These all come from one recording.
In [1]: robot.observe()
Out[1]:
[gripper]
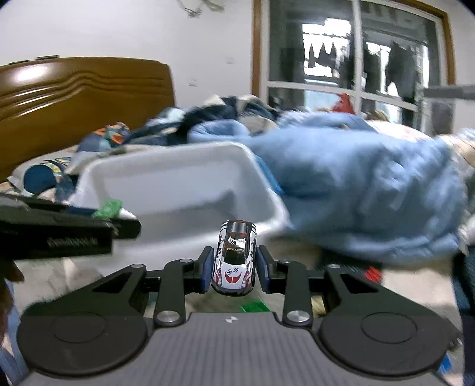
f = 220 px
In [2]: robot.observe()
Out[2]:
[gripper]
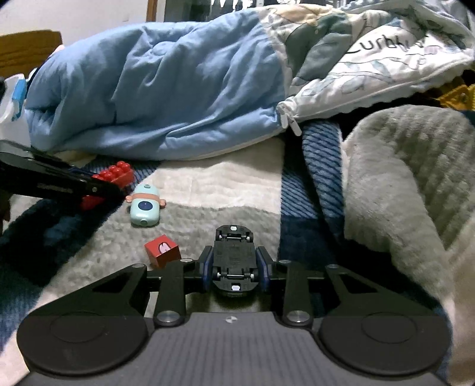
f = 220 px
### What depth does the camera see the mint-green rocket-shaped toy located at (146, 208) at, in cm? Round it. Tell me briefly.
I'd estimate 20 centimeters.

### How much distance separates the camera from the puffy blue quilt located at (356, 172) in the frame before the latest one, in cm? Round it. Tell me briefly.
The depth is 31 centimeters.

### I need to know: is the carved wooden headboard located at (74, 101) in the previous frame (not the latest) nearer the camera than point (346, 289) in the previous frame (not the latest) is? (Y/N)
N.

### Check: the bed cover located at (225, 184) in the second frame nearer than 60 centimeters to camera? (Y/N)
Y.

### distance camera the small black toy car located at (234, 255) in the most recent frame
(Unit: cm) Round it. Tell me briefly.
13 centimeters from the camera.

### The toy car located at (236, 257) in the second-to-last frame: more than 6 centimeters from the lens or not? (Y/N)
Y.

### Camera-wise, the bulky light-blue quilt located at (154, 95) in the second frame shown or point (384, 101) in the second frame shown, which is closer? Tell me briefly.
That's point (384, 101) in the second frame shown.

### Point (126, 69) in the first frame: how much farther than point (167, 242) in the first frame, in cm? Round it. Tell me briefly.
About 85 centimeters.

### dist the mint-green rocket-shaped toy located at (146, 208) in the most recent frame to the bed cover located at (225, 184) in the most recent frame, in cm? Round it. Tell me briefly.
That's roughly 10 centimeters.

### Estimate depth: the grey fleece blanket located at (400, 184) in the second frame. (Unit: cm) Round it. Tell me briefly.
Approximately 12 centimeters.

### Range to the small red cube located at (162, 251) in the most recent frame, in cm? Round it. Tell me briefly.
About 15 centimeters from the camera.

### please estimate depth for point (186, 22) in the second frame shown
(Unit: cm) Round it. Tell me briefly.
Roughly 28 centimeters from the viewpoint.

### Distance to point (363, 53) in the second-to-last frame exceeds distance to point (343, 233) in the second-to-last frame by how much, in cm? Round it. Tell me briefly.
The gap is 147 centimeters.

